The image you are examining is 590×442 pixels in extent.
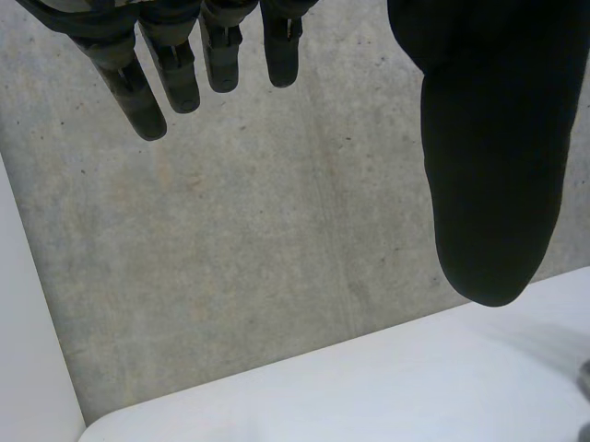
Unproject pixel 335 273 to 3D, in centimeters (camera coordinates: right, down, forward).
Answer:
(8.4, 10.5, 77.6)

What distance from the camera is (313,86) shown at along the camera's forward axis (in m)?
0.735

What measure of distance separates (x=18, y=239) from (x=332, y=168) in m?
0.602

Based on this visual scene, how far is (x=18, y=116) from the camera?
2.120ft

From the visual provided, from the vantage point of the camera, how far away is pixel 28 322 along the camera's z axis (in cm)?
61.3

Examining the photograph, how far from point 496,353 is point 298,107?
60.1cm

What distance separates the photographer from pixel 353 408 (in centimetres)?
59.1

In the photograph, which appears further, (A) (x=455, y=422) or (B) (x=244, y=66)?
(B) (x=244, y=66)

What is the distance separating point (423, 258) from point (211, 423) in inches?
21.40

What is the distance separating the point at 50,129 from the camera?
0.657 metres

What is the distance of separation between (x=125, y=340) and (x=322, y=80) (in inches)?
25.69

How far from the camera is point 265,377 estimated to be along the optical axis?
0.722m

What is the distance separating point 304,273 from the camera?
2.507ft

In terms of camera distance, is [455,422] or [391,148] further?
[391,148]

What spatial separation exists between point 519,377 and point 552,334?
15.1cm

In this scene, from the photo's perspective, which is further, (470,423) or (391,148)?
(391,148)

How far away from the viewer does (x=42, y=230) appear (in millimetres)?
668

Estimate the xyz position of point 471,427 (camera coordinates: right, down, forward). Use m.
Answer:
(0.249, 0.289, 0.508)

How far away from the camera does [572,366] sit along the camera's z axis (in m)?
0.593

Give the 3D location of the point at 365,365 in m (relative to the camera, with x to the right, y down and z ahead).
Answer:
(0.133, 0.270, 0.689)

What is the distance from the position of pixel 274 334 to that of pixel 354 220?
11.64 inches
